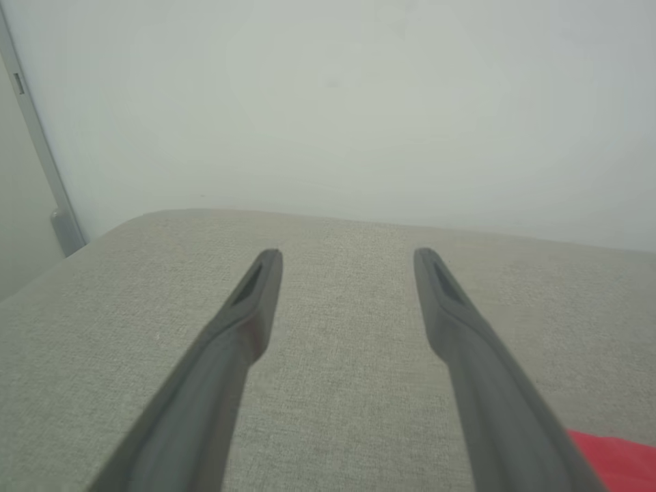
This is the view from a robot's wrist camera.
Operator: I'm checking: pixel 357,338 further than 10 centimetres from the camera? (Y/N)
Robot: Y
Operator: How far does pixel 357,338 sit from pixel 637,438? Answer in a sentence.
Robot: Measured in 3D, the distance from pixel 637,438 to pixel 357,338 is 20.3 centimetres.
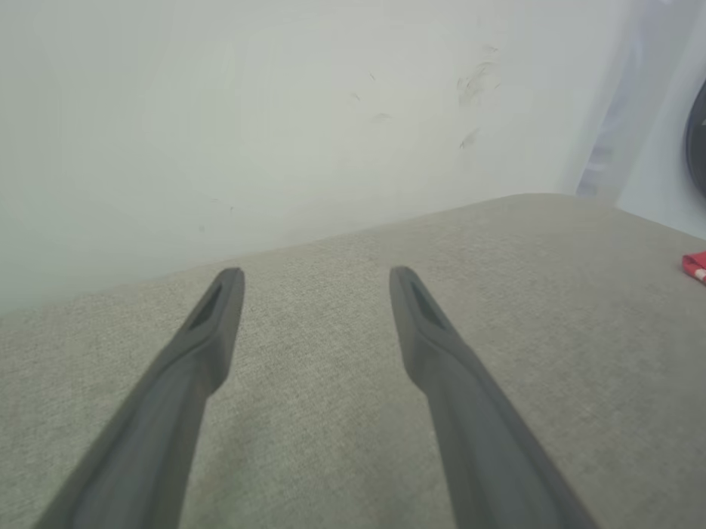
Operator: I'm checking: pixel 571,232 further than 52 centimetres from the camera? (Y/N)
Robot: N
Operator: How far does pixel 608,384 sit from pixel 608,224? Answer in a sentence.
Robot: Measured in 3D, the distance from pixel 608,224 to pixel 608,384 is 28.0 centimetres.
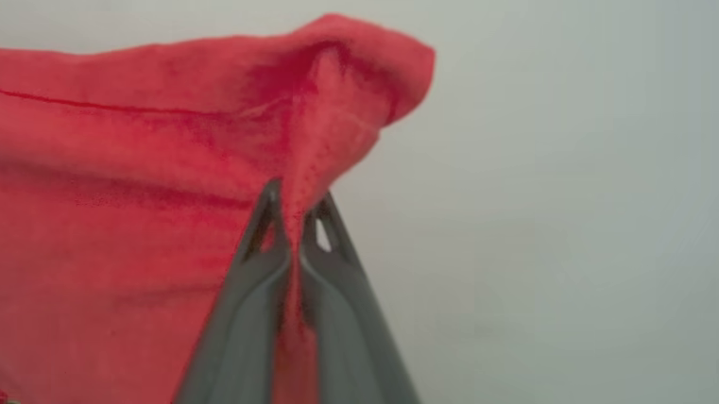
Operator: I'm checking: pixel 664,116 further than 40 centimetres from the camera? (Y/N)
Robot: N
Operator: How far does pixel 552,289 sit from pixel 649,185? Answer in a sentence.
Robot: Measured in 3D, the distance from pixel 649,185 to pixel 552,289 is 9.8 centimetres.
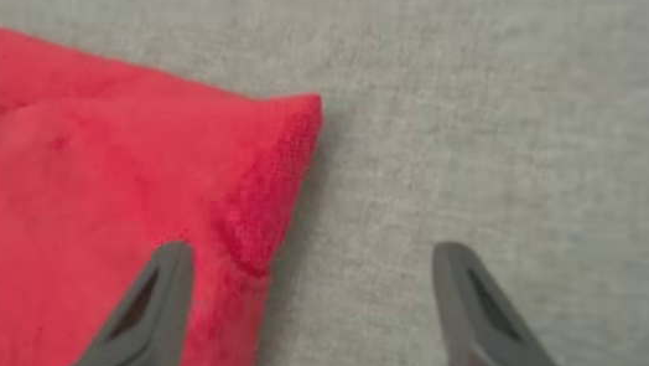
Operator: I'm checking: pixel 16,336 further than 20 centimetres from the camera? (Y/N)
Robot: N
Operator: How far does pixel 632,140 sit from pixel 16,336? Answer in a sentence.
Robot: Measured in 3D, the distance from pixel 16,336 to pixel 632,140 is 16.0 centimetres.
